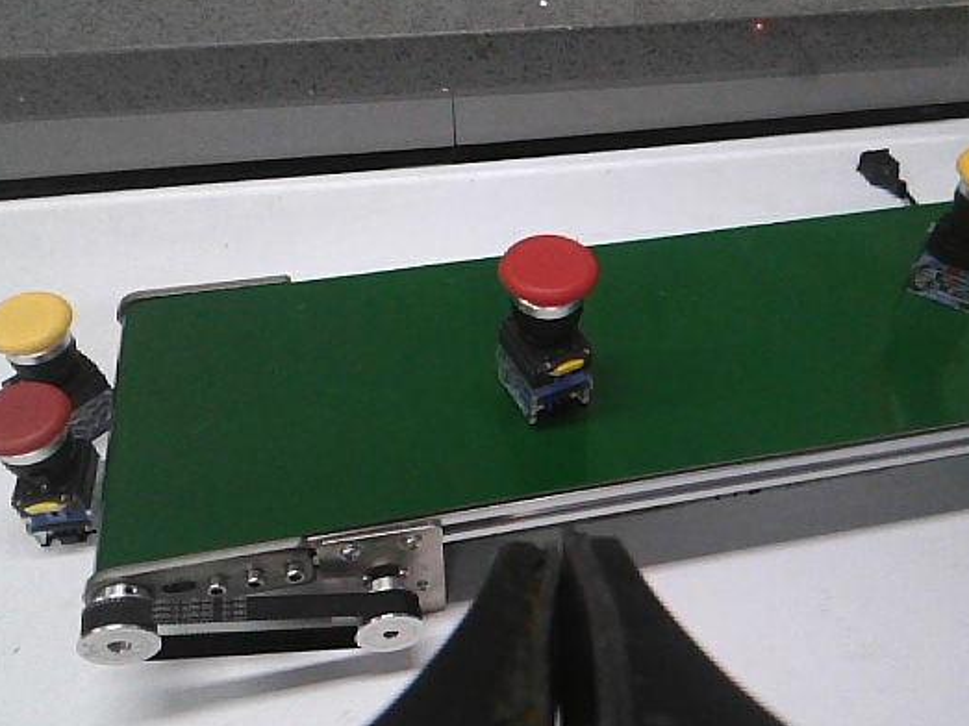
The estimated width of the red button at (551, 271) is 4 centimeters.
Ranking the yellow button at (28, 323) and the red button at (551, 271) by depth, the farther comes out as the yellow button.
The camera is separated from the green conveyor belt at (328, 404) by 40 centimeters.
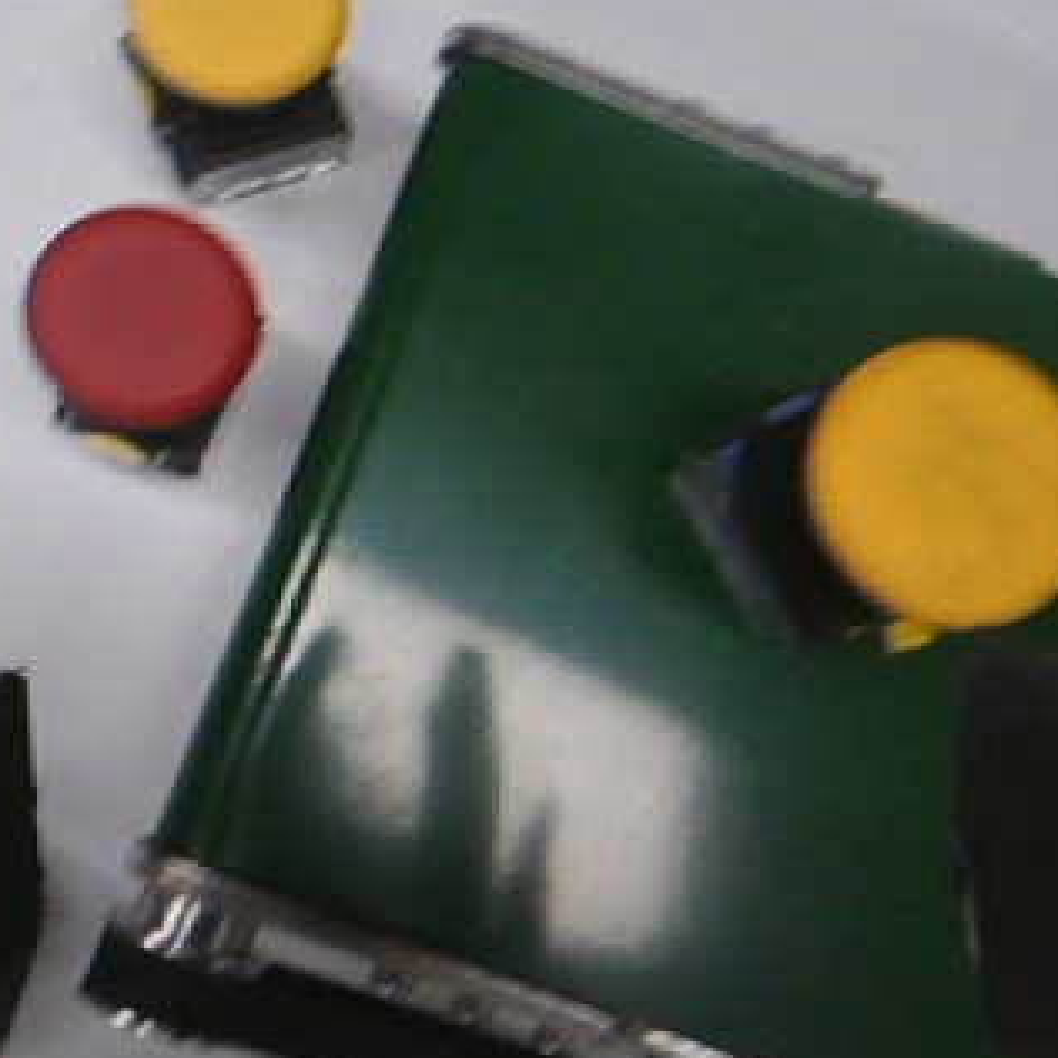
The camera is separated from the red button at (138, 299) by 27 centimeters.
